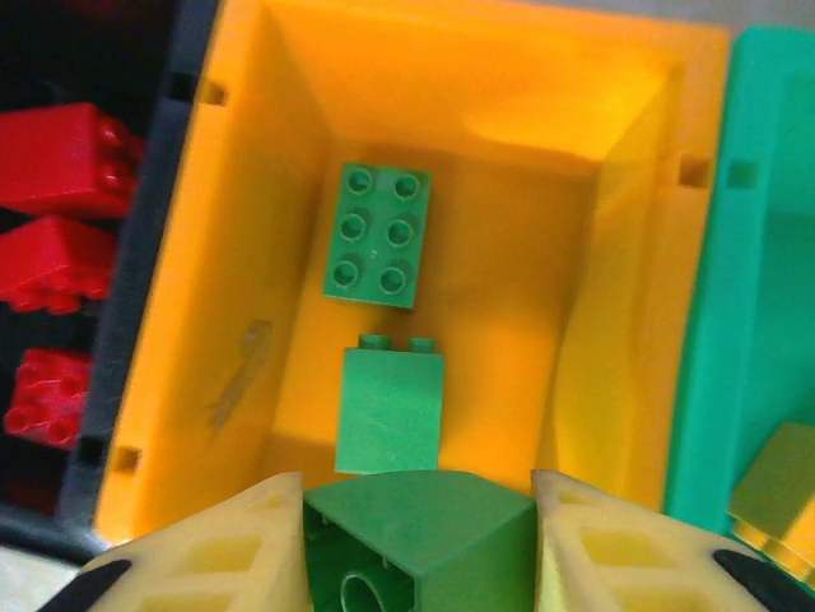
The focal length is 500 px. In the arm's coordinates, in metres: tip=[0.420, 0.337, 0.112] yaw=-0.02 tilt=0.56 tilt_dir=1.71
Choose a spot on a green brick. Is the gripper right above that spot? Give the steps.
Green brick: pixel (377, 236)
Spot straight below the gripper: (420, 501)
Error right in the image ≈ -0.019 m
Error up in the image ≈ 0.069 m
Image right, in the arm's axes = (cos(yaw), sin(yaw)) = (cos(-0.02), sin(-0.02)) = (1.000, -0.020)
Image up, in the arm's axes = (-sin(yaw), cos(yaw)) = (0.020, 1.000)
Move = error right × image right + error up × image up = -0.019 × (1.000, -0.020) + 0.069 × (0.020, 1.000) = (-0.018, 0.069) m
New position = tip + move = (0.420, 0.337) + (-0.018, 0.069) = (0.402, 0.406) m
Length of the move = √((-0.018)² + 0.069²) = 0.071 m
Lined up (within 0.02 m)? 0.071 ≥ 0.02, so no
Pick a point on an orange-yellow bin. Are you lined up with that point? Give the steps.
Orange-yellow bin: pixel (562, 126)
Spot straight below the gripper: (420, 501)
Error right in the image ≈ 0.041 m
Error up in the image ≈ 0.096 m
Image right, in the arm's axes = (cos(yaw), sin(yaw)) = (cos(-0.02), sin(-0.02)) = (1.000, -0.020)
Image up, in the arm's axes = (-sin(yaw), cos(yaw)) = (0.020, 1.000)
Move = error right × image right + error up × image up = 0.041 × (1.000, -0.020) + 0.096 × (0.020, 1.000) = (0.043, 0.095) m
New position = tip + move = (0.420, 0.337) + (0.043, 0.095) = (0.463, 0.432) m
Length of the move = √(0.043² + 0.095²) = 0.104 m
Lined up (within 0.02 m)? 0.104 ≥ 0.02, so no
